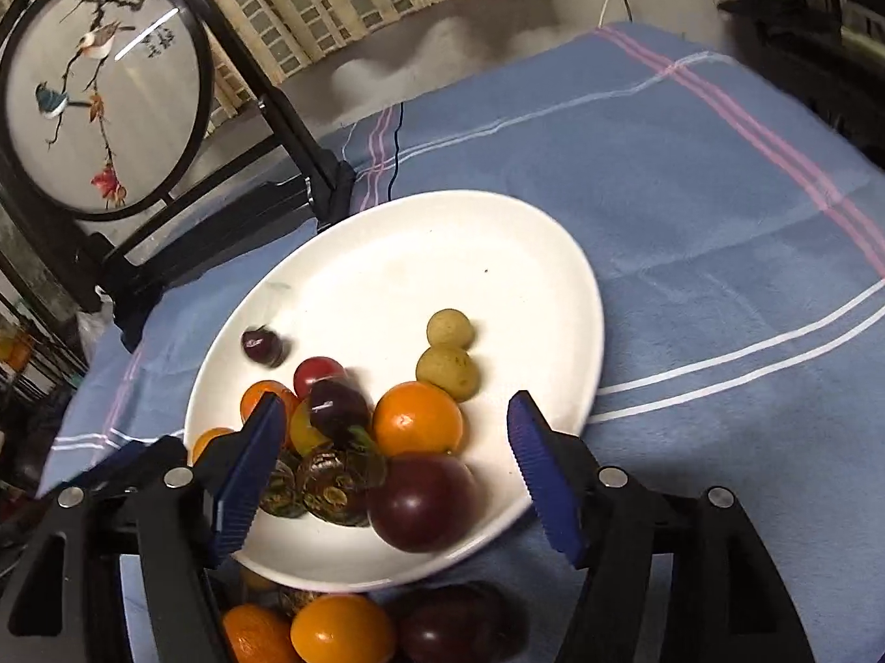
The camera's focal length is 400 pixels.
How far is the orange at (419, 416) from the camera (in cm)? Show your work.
True size ≈ 3.7 cm
Edges: (373, 420), (461, 414)
Size in the image = √((461 - 373)² + (420 - 414)²) = 88 px
Distance = focal length · true size / size in the image = 400 · 3.7 / 88 = 16.8 cm
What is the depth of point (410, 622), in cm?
10.3
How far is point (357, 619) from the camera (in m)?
0.10
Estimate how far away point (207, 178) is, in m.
0.37
